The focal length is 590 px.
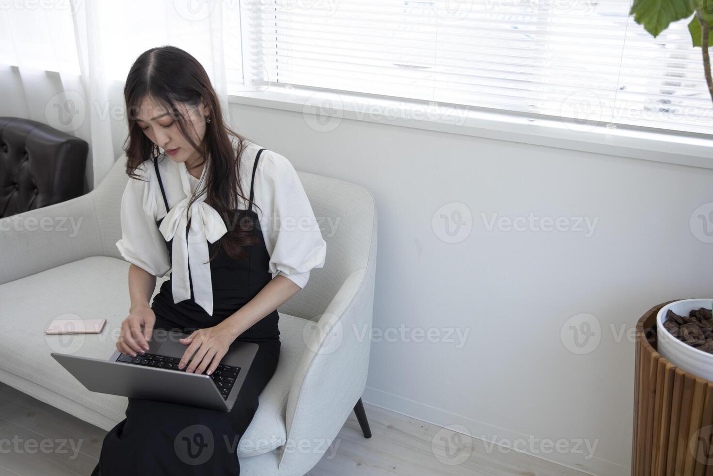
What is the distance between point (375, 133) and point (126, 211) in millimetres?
736

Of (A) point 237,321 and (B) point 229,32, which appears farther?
(B) point 229,32

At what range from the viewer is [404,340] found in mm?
1940

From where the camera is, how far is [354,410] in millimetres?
1895

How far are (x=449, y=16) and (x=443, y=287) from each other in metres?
0.79

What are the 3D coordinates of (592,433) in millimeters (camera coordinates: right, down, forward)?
(694, 574, 1727)

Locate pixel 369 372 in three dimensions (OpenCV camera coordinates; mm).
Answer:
(45, 469, 2057)

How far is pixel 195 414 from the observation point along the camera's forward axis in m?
1.31

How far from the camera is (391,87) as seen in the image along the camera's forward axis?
70.9 inches

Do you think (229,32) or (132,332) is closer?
(132,332)

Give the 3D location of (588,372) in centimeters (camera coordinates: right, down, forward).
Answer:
(66, 38, 167)

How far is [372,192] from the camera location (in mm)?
1832

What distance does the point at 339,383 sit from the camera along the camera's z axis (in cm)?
150

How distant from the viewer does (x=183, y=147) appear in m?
1.40

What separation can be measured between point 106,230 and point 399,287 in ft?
3.64

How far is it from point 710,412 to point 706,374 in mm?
72

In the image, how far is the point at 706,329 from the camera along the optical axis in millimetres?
1251

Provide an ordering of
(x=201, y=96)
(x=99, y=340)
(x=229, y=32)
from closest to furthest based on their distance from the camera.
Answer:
1. (x=201, y=96)
2. (x=99, y=340)
3. (x=229, y=32)

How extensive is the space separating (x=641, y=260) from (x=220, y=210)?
1.08 m

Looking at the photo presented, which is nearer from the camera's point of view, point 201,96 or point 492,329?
point 201,96

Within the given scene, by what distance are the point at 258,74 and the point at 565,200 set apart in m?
1.10

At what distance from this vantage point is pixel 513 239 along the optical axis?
5.46ft

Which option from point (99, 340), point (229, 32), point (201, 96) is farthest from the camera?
point (229, 32)
